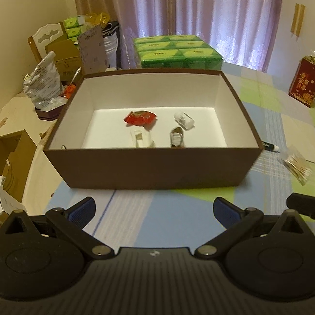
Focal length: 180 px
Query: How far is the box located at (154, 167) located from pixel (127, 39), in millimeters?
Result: roughly 1650 millimeters
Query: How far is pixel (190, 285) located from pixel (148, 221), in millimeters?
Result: roughly 263 millimeters
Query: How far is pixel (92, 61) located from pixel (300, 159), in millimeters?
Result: roughly 1301 millimeters
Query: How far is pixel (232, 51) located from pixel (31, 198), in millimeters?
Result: roughly 1768 millimeters
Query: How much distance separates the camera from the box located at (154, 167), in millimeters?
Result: roughly 273 millimeters
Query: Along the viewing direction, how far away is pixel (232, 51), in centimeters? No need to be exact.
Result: roughly 130 centimeters
